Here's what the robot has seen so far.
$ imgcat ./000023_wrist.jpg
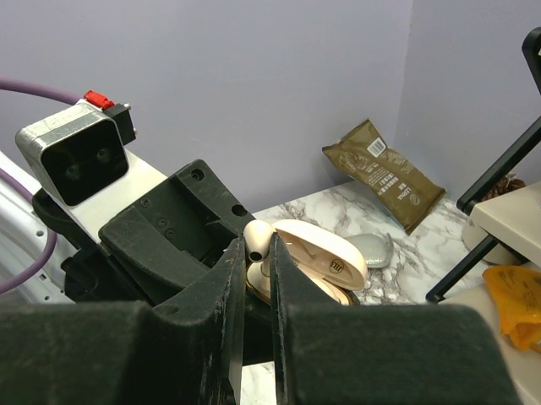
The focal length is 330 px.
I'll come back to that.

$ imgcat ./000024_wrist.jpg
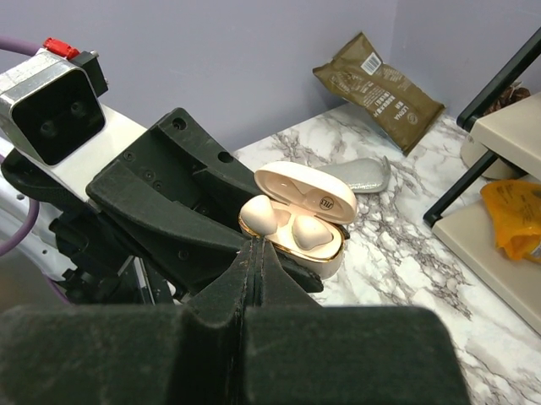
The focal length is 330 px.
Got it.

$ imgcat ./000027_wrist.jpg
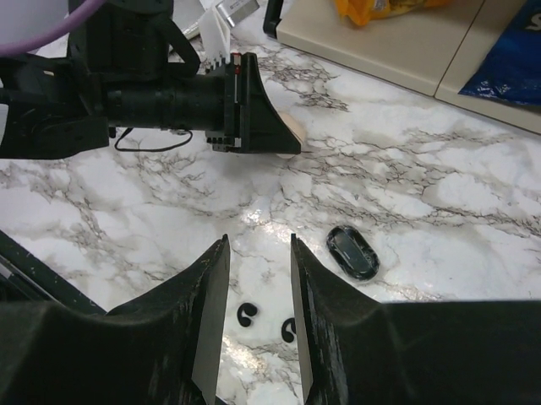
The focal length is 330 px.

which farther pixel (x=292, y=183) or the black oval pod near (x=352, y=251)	Pixel (x=292, y=183)
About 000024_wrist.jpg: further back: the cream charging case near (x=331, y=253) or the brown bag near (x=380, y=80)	The brown bag
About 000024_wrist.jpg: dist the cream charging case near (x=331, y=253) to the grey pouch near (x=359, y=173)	0.537 metres
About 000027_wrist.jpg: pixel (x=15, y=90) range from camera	0.231 metres
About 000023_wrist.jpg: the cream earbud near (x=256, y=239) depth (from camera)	0.141 metres
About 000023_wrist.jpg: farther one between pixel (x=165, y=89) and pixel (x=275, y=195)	Pixel (x=275, y=195)
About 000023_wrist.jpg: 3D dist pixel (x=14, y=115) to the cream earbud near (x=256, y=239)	0.599 metres
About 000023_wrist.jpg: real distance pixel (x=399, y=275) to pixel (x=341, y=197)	0.267 metres
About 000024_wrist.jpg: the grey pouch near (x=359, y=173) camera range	0.658 metres
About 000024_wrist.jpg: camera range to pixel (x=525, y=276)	0.472 metres
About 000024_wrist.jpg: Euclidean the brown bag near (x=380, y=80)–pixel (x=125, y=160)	0.701 metres
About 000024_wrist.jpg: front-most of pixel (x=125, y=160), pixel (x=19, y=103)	Pixel (x=19, y=103)
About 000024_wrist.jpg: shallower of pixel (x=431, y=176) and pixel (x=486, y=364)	Pixel (x=486, y=364)
